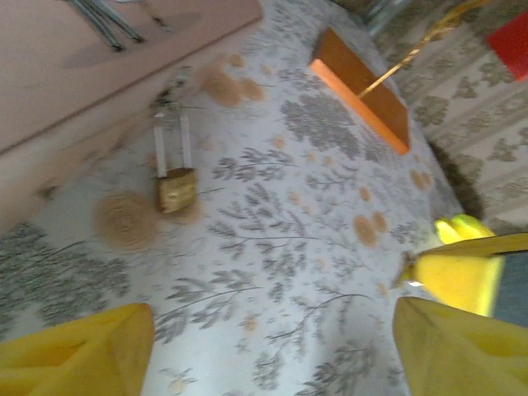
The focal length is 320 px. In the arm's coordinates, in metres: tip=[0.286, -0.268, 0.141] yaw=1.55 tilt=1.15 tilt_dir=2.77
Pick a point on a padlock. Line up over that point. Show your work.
Padlock: pixel (177, 188)
Where the gripper would land: (137, 360)
Error right in the image ~ -0.002 m
Error up in the image ~ 0.102 m
Image right, in the arm's axes = (cos(yaw), sin(yaw)) = (cos(1.55), sin(1.55)) = (0.021, 1.000)
Image up, in the arm's axes = (-sin(yaw), cos(yaw)) = (-1.000, 0.021)
Move = error right * image right + error up * image up = -0.002 * (0.021, 1.000) + 0.102 * (-1.000, 0.021) = (-0.102, 0.000) m
Target = tip + move = (0.286, -0.268) + (-0.102, 0.000) = (0.184, -0.268) m
Length of the move = sqrt((-0.102)**2 + 0.000**2) = 0.102 m
Already lined up (within 0.02 m)? 0.102 >= 0.02, so no
